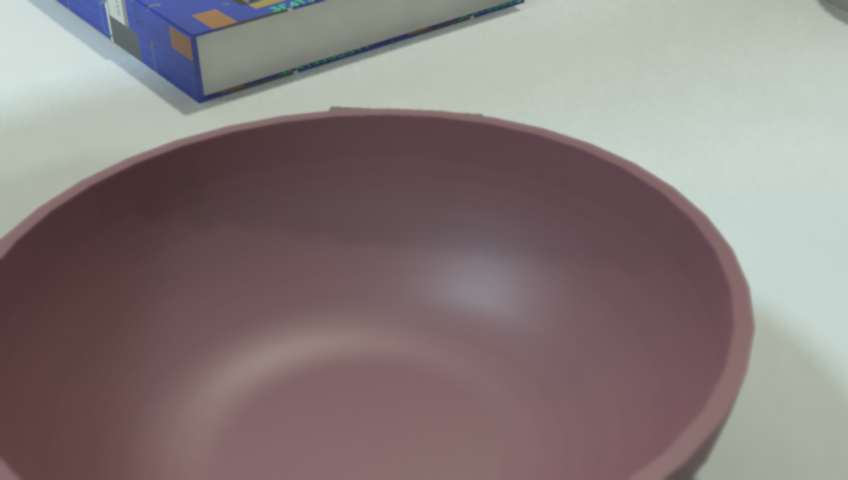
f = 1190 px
**Question:** Using depth, how far is pixel (334, 307) from pixel (93, 356)? (Unit: cm)
**Answer:** 5.1 centimeters

**Question:** Using depth, how far is pixel (143, 450) from pixel (825, 111)? (Unit: cm)
**Answer:** 21.6 centimeters

**Question:** Using depth, how far is pixel (583, 180) from pixel (242, 172)? (Unit: cm)
**Answer:** 7.0 centimeters

**Question:** Can you tell how much farther the camera is from pixel (825, 111) than from pixel (242, 172)? (Unit: cm)
**Answer:** 8.8 centimeters

